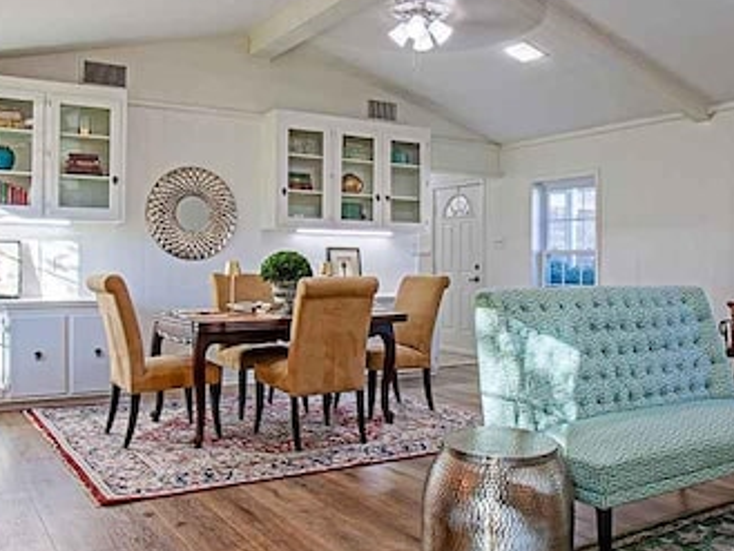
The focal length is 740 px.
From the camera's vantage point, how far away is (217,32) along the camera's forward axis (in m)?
6.24

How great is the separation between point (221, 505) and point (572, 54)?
182 inches

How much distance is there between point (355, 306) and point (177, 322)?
104 cm

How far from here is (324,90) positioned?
23.3 feet

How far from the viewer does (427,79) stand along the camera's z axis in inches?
281

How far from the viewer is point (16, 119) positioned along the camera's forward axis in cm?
533

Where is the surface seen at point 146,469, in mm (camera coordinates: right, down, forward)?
(-1139, 998, 3707)

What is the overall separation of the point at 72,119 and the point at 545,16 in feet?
11.9

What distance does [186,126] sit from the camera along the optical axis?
6290 millimetres

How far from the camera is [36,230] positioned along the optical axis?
5608 mm

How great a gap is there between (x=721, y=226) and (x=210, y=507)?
4918 mm

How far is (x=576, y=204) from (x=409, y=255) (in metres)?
1.76

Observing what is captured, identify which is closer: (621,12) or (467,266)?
(621,12)

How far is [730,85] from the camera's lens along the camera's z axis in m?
5.93

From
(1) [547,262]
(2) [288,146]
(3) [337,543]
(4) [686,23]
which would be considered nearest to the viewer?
(3) [337,543]

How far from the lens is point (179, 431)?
4.49 m

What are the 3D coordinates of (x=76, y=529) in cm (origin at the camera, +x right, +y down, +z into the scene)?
(-118, 103, 290)

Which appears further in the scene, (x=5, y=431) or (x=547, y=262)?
(x=547, y=262)

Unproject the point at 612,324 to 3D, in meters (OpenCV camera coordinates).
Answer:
(1.06, 0.22, 3.27)

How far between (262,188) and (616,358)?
13.6ft

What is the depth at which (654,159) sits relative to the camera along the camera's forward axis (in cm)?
675

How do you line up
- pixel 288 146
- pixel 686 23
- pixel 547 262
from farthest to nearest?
pixel 547 262, pixel 288 146, pixel 686 23

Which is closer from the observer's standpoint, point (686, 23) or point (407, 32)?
point (407, 32)
